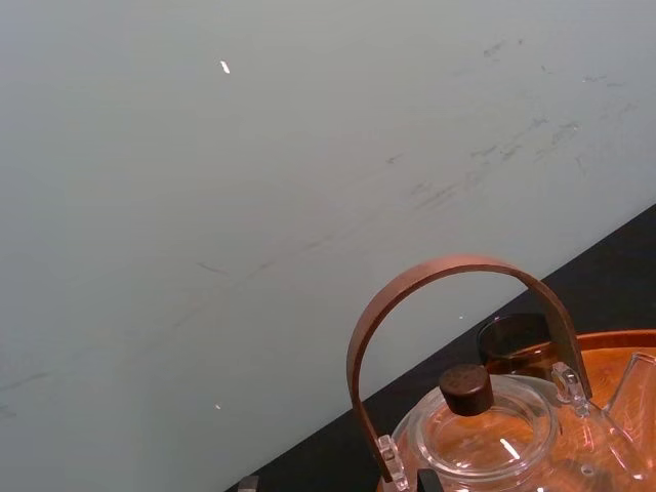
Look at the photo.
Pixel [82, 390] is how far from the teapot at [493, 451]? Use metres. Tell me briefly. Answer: Approximately 0.368 metres.
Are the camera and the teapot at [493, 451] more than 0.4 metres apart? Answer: no
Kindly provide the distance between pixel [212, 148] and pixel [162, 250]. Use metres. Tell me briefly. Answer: ~0.105 metres
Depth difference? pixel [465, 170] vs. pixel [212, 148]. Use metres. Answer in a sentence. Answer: Depth difference is 0.079 metres.
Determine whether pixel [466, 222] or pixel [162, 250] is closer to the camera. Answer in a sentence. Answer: Pixel [162, 250] sits closer.
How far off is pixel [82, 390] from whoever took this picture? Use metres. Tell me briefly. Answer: 0.382 metres from the camera.
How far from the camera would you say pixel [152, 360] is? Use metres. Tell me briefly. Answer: 0.394 metres.
